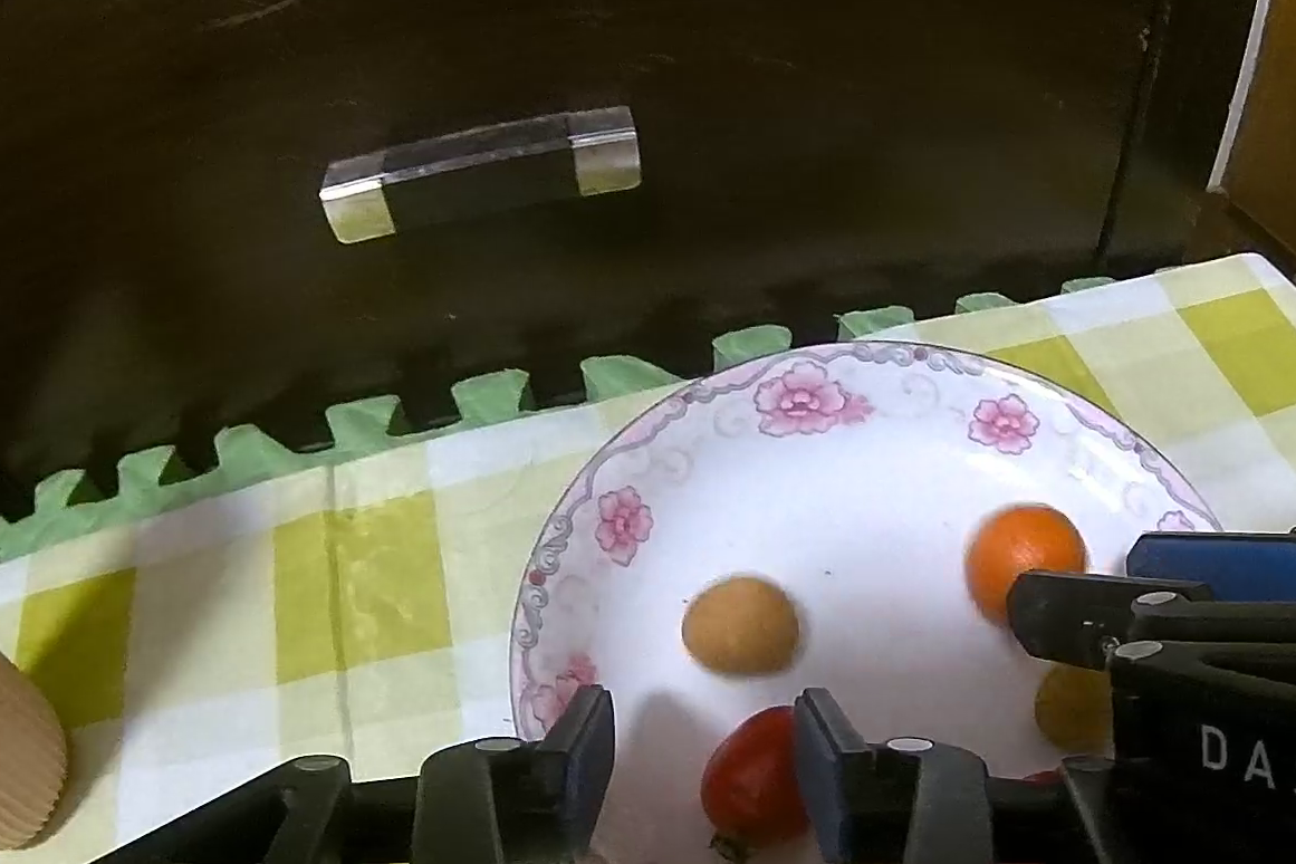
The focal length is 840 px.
<question>Guess how far the metal handle is from the lens.</question>
<answer>around 21.1cm</answer>
<question>Tell me how wide the brown round fruit at <739, 626> is.</question>
<answer>around 3.0cm</answer>
<question>between the brown round fruit at <739, 626> and the red fruit at <756, 788> which is further from camera</question>
<answer>the brown round fruit</answer>
